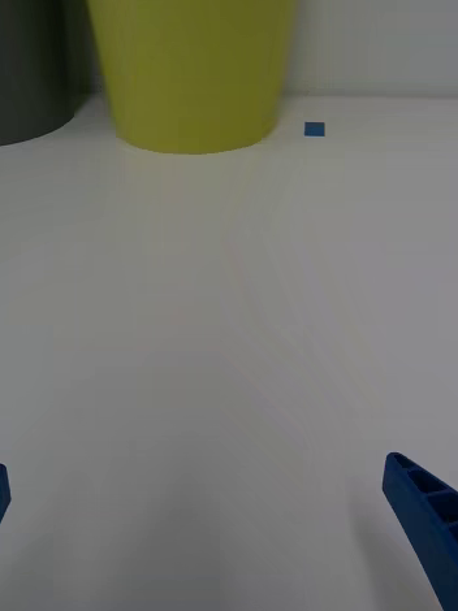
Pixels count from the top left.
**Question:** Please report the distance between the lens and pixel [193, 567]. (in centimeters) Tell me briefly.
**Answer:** Pixel [193, 567] has a depth from the camera of 16.4 centimeters.

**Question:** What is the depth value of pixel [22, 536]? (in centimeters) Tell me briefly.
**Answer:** The camera is separated from pixel [22, 536] by 16.9 centimeters.

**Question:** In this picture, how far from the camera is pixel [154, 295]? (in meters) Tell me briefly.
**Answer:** Pixel [154, 295] has a depth from the camera of 0.282 meters.

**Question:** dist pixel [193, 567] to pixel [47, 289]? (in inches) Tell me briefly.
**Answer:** Pixel [193, 567] and pixel [47, 289] are 7.1 inches apart.

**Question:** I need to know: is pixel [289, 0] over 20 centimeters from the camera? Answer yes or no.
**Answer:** yes

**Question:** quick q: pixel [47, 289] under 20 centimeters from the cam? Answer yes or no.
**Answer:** no

